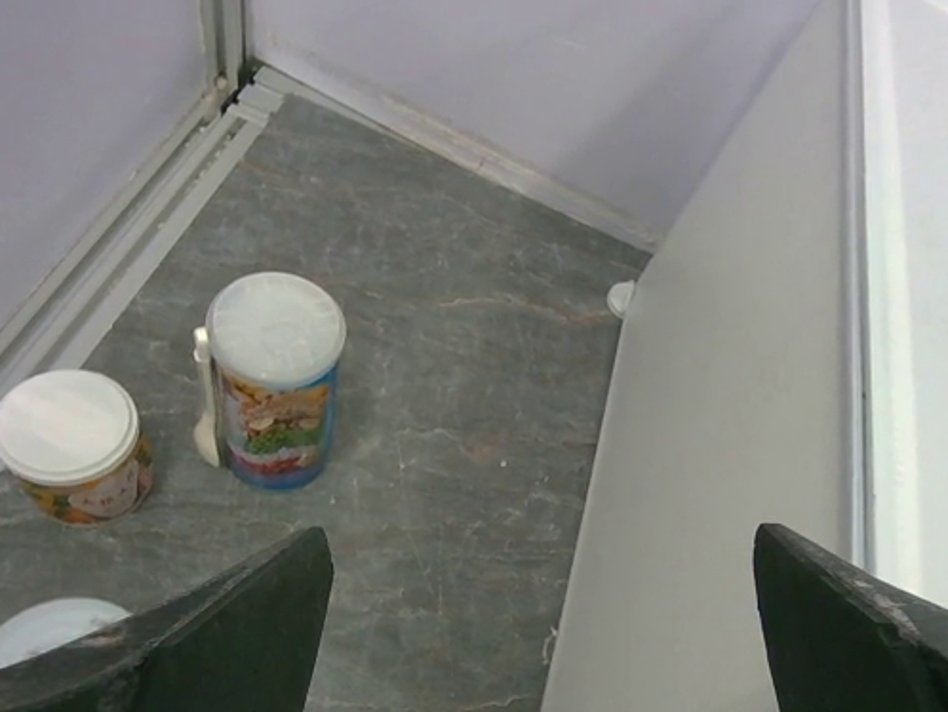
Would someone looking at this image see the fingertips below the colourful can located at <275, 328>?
Yes.
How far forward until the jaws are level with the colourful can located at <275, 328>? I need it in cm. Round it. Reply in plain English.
To be level with the colourful can located at <275, 328>, the gripper must still advance 20 centimetres.
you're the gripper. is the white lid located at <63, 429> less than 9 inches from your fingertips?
no
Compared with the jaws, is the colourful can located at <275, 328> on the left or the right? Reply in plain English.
To reach the colourful can located at <275, 328>, the hand has to go left.
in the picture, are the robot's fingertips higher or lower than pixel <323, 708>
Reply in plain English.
The robot's fingertips are higher in the picture.
